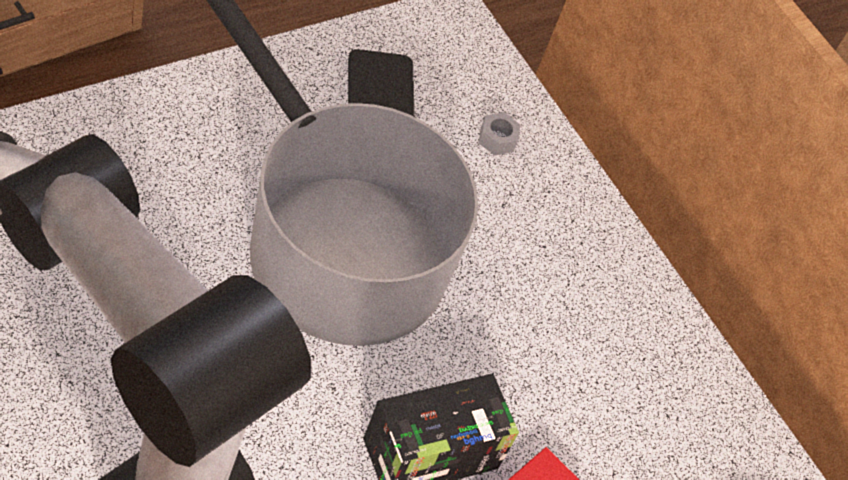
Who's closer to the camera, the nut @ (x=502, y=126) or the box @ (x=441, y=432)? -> box
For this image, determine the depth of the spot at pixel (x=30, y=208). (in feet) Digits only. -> 3.6
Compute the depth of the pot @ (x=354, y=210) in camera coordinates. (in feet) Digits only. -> 4.7
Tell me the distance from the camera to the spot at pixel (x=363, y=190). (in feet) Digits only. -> 4.7
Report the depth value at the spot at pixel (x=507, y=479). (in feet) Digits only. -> 4.3
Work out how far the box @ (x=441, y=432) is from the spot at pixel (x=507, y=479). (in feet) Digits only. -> 0.4
